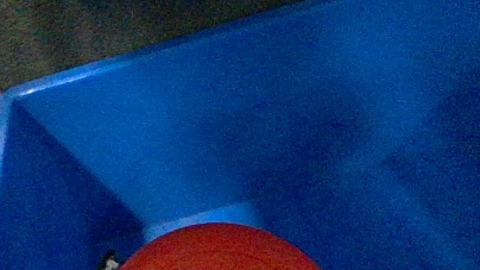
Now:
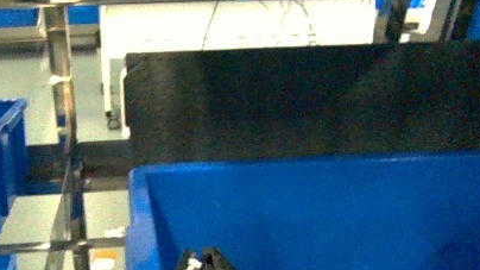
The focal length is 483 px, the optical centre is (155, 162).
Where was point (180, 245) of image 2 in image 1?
[97, 173]
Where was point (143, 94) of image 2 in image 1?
out of view
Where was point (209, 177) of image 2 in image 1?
[105, 83]
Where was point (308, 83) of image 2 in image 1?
out of view
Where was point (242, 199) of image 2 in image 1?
[160, 100]
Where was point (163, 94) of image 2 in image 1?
out of view
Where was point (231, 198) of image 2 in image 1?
[143, 102]
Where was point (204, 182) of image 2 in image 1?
[101, 91]
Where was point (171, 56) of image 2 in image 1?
out of view
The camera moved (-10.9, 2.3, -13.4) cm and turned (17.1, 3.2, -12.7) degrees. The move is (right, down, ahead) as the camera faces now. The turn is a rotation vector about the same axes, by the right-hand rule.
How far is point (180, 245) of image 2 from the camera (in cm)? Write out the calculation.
Same point in image 1: (97, 173)
Lens distortion: small
Without the rotation = (97, 173) rotated by (-17.1, -3.2, 12.7) degrees = (48, 305)
Shift in x = 48 - 180 = -132 px
Pixels from centre = 48 - 155 = -107 px
Depth = (focal length × move right - pixels from centre × move ahead) / shift = (483 × (-10.9) - (-107) × (-13.4)) / (-132) = (-5264.7 - 1433.8) / (-132) = -6698.5 / (-132) = 50.7 cm
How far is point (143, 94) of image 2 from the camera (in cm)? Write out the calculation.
Same point in image 1: out of view, so can't triangulate
Estimated depth ≈ 47.0 cm
